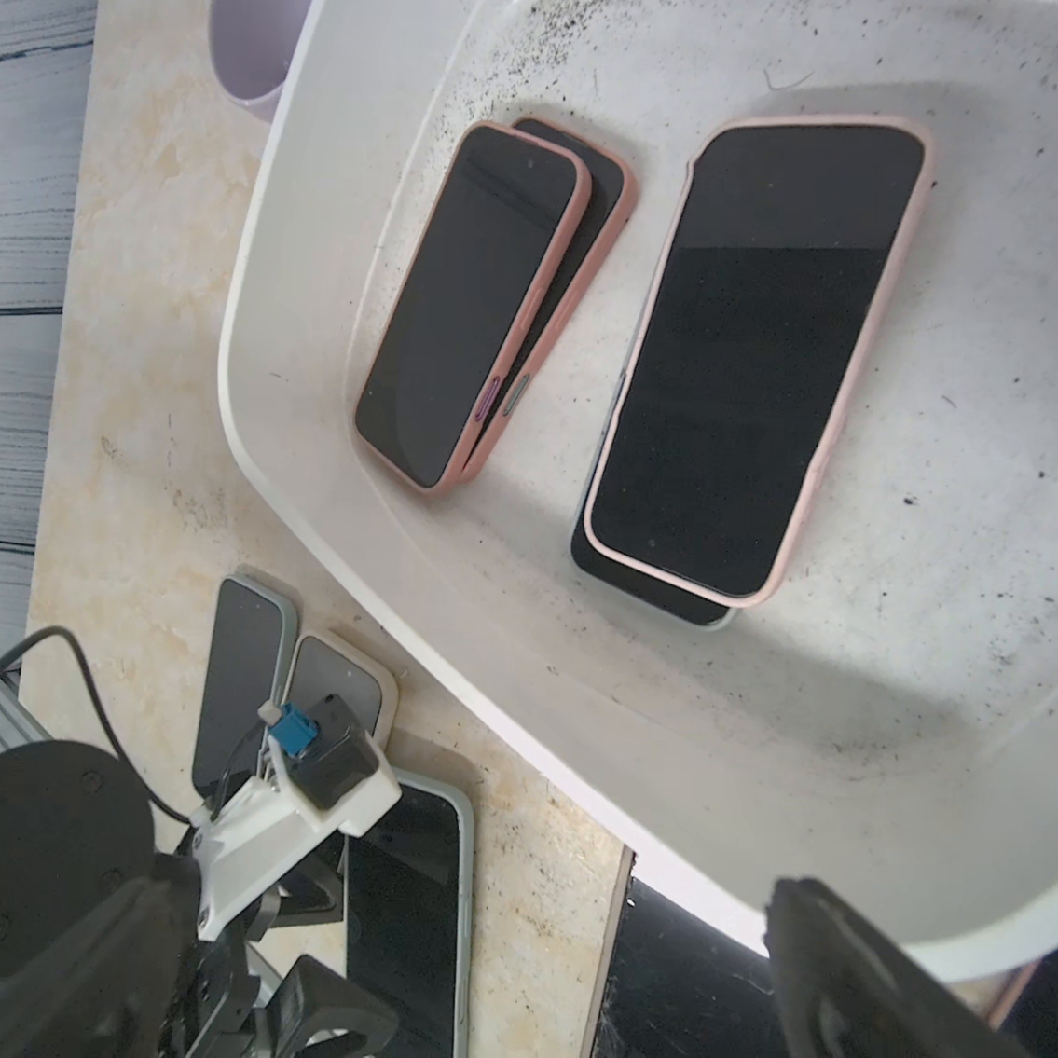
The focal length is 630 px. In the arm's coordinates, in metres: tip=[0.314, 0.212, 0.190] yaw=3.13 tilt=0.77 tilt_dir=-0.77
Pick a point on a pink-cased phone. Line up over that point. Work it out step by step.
Pink-cased phone: pixel (911, 128)
Spot straight below the gripper: (744, 688)
Error right in the picture ≈ 0.054 m
Error up in the picture ≈ 0.173 m
Picture right, in the arm's axes = (cos(yaw), sin(yaw)) = (cos(3.13), sin(3.13)) = (-1.000, 0.012)
Picture up, in the arm's axes = (-sin(yaw), cos(yaw)) = (-0.012, -1.000)
Move = error right * picture right + error up * picture up = 0.054 * (-1.000, 0.012) + 0.173 * (-0.012, -1.000) = (-0.056, -0.172) m
Target = tip + move = (0.314, 0.212) + (-0.056, -0.172) = (0.258, 0.040) m
Length of the move = sqrt((-0.056)^2 + (-0.172)^2) = 0.181 m
Lined up before moving (within 0.02 m)? 0.181 >= 0.02, so no
